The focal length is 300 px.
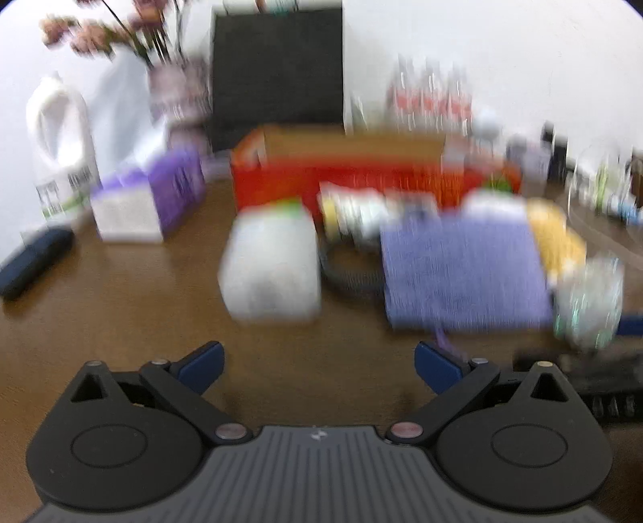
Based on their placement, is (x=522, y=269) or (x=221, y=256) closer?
(x=522, y=269)

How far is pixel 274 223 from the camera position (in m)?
0.230

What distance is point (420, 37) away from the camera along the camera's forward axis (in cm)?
49.3

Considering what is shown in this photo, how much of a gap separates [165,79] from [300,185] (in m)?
0.427

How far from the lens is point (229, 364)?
16.7 cm

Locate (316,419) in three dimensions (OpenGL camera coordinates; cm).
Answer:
(-0.2, -7.6, -13.9)

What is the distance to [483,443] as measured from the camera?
4.9 cm

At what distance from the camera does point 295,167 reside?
0.907ft

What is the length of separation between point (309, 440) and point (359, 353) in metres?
0.123

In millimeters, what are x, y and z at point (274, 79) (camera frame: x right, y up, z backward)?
(-85, 349, -467)

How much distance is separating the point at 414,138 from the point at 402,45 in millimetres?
269

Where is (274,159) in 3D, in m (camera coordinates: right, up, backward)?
(-0.077, 0.185, -0.475)

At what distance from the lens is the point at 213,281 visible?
0.234 metres

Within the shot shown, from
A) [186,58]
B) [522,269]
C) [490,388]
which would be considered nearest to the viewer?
[490,388]

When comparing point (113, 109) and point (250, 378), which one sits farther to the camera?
point (113, 109)

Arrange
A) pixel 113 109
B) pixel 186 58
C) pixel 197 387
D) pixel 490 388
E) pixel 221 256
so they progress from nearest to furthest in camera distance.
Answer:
pixel 490 388, pixel 197 387, pixel 221 256, pixel 186 58, pixel 113 109

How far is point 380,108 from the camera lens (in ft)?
1.949

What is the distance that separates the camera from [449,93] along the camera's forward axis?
1.751 ft

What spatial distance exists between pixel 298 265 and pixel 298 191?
12.6 cm

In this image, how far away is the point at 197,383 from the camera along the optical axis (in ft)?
0.358

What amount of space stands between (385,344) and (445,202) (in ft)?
0.643

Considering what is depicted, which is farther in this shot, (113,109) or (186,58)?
(113,109)

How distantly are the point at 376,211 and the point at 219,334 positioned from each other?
0.559 feet
